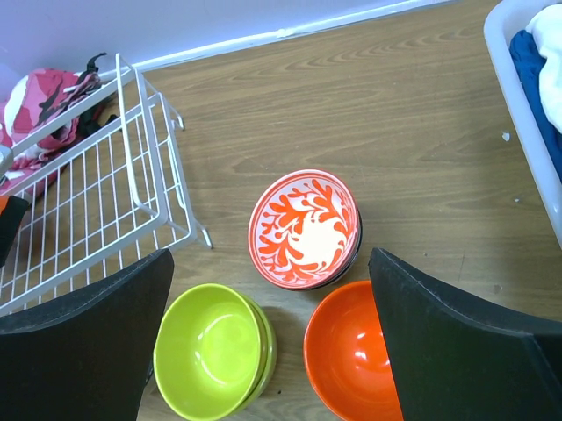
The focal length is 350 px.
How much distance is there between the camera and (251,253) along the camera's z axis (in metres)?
0.34

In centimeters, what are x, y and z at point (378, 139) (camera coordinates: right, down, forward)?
(11.5, -8.8, 41.3)

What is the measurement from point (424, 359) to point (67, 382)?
0.290 feet

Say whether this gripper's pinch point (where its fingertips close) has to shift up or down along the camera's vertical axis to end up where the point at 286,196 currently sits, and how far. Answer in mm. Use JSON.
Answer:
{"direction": "up", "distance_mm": 36}

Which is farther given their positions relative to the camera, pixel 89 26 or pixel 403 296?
pixel 89 26

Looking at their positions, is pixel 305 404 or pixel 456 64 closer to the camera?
pixel 305 404

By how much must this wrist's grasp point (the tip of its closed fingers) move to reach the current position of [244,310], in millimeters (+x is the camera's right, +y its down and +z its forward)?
(-31, 75, 183)

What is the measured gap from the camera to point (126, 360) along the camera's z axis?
0.349ft

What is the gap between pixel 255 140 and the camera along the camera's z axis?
0.48 m

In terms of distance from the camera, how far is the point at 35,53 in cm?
70.9

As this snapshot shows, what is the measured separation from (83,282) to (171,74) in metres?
0.39

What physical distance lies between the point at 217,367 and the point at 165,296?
0.23 meters

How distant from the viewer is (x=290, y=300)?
0.37 metres

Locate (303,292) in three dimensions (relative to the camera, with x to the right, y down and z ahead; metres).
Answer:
(0.021, 0.086, 0.370)

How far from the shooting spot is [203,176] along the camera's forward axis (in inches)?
19.39

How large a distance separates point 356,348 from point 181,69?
55.5 centimetres

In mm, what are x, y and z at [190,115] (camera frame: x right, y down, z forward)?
(-152, -158, 560)

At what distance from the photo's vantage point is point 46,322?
75 millimetres

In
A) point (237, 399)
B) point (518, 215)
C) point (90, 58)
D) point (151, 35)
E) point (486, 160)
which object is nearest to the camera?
point (237, 399)

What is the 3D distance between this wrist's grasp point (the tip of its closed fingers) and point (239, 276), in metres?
0.27

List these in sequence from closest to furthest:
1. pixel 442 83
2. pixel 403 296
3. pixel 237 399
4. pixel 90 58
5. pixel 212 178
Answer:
1. pixel 403 296
2. pixel 237 399
3. pixel 442 83
4. pixel 212 178
5. pixel 90 58

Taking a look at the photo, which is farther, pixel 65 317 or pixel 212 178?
pixel 212 178

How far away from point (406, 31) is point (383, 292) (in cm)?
45.8

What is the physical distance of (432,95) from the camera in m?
0.41

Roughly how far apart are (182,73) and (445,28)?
1.410ft

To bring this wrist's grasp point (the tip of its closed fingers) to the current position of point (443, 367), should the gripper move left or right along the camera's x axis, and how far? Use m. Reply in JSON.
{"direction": "right", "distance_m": 0.044}

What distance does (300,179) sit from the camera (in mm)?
343
